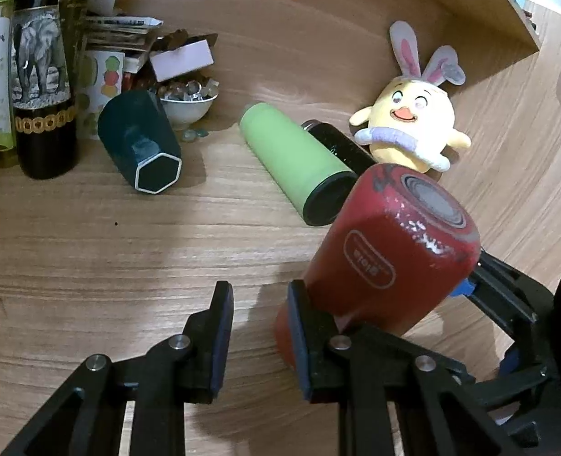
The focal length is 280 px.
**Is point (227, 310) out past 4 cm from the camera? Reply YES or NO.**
YES

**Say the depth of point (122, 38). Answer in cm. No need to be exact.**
The distance from the camera to point (122, 38) is 20 cm.

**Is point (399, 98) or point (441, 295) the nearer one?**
Between point (399, 98) and point (441, 295), the one more in the foreground is point (441, 295).

